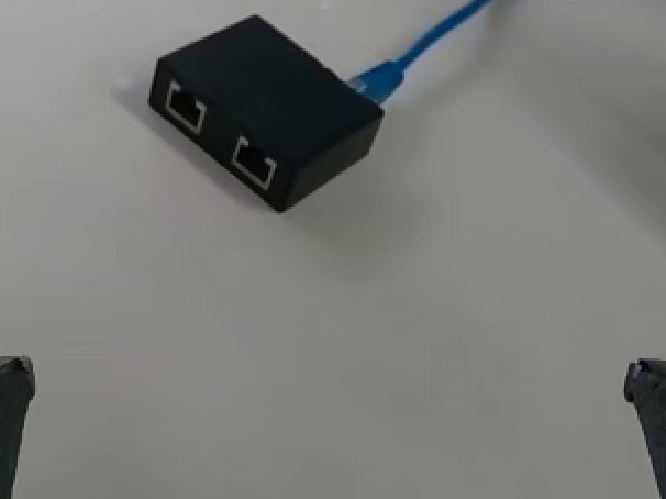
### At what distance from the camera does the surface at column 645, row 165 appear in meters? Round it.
0.29

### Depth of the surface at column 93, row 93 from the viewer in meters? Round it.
0.23

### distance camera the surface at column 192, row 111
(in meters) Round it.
0.23

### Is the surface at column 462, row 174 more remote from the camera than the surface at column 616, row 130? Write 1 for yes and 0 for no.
0

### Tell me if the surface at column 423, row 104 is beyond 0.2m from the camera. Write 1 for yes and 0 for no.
1

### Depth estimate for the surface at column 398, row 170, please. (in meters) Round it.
0.25

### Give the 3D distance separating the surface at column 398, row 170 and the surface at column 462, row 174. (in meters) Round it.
0.02

